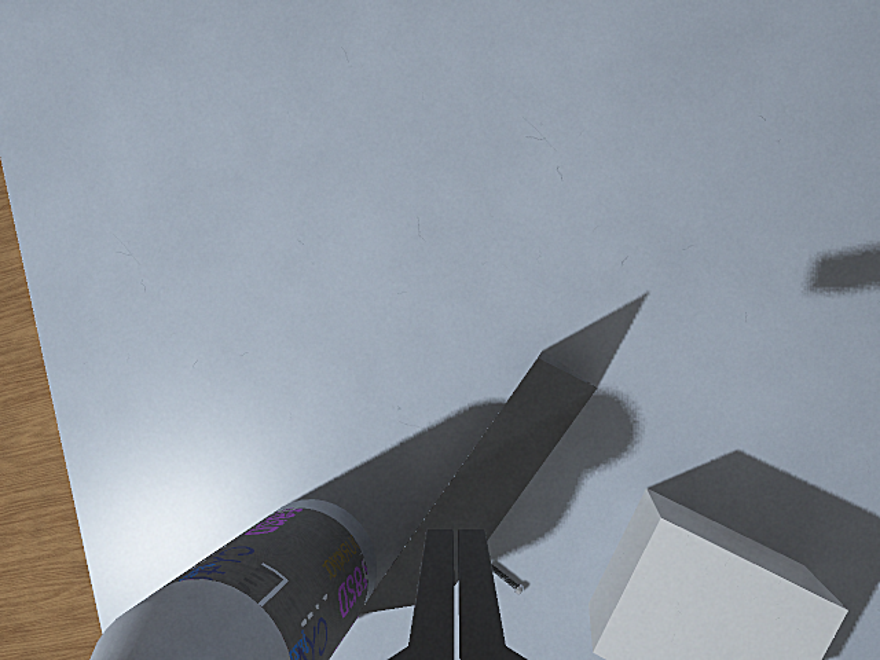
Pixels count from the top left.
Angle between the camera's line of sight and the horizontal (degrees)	79
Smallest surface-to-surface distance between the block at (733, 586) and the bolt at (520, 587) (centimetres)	3.0
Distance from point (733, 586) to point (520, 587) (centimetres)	9.4
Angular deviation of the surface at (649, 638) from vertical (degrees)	90
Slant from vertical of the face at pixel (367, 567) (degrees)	0
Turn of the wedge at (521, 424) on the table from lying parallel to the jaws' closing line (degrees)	55
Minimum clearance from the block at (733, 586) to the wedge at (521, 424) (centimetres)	4.3
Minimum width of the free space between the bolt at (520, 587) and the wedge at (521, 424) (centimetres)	0.7
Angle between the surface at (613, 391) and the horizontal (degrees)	0
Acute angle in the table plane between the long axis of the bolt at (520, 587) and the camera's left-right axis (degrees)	36
